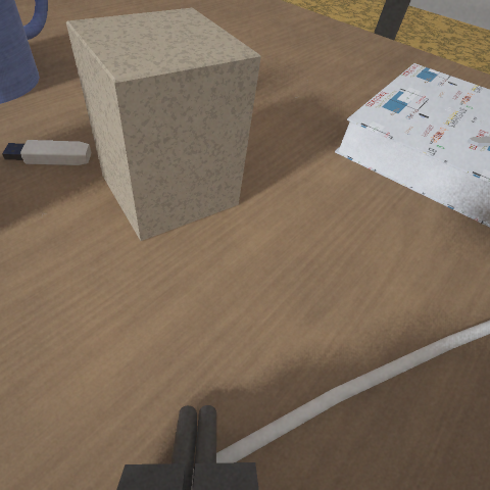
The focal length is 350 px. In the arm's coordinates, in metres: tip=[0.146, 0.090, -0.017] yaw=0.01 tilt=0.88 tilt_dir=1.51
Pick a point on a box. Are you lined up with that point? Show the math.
Box: pixel (166, 112)
Going straight down, the gripper lands at: (197, 419)
Gap right in the image ≈ -0.017 m
Gap up in the image ≈ 0.098 m
Image right, in the arm's axes = (cos(yaw), sin(yaw)) = (cos(0.01), sin(0.01)) = (1.000, 0.010)
Image up, in the arm's axes = (-sin(yaw), cos(yaw)) = (-0.010, 1.000)
Move = gap right · image right + gap up · image up = -0.017 · (1.000, 0.010) + 0.098 · (-0.010, 1.000) = (-0.018, 0.098) m
Target = tip + move = (0.146, 0.090) + (-0.018, 0.098) = (0.128, 0.188) m
Distance to move = √((-0.018)² + 0.098²) = 0.100 m
Lined up (within 0.02 m)? 0.100 ≥ 0.02, so no
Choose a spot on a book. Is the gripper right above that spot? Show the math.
Book: pixel (441, 156)
Going straight down, the gripper lands at: (197, 419)
Gap right in the image ≈ 0.145 m
Gap up in the image ≈ 0.144 m
Image right, in the arm's axes = (cos(yaw), sin(yaw)) = (cos(0.01), sin(0.01)) = (1.000, 0.010)
Image up, in the arm's axes = (-sin(yaw), cos(yaw)) = (-0.010, 1.000)
Move = gap right · image right + gap up · image up = 0.145 · (1.000, 0.010) + 0.144 · (-0.010, 1.000) = (0.144, 0.145) m
Target = tip + move = (0.146, 0.090) + (0.144, 0.145) = (0.290, 0.235) m
Distance to move = √(0.144² + 0.145²) = 0.204 m
Lined up (within 0.02 m)? 0.204 ≥ 0.02, so no
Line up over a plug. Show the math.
Plug: pixel (49, 152)
Going straight down, the gripper lands at: (197, 419)
Gap right in the image ≈ -0.097 m
Gap up in the image ≈ 0.151 m
Image right, in the arm's axes = (cos(yaw), sin(yaw)) = (cos(0.01), sin(0.01)) = (1.000, 0.010)
Image up, in the arm's axes = (-sin(yaw), cos(yaw)) = (-0.010, 1.000)
Move = gap right · image right + gap up · image up = -0.097 · (1.000, 0.010) + 0.151 · (-0.010, 1.000) = (-0.099, 0.150) m
Target = tip + move = (0.146, 0.090) + (-0.099, 0.150) = (0.047, 0.240) m
Distance to move = √((-0.099)² + 0.150²) = 0.180 m
Lined up to begin with (within 0.02 m)? 0.180 ≥ 0.02, so no
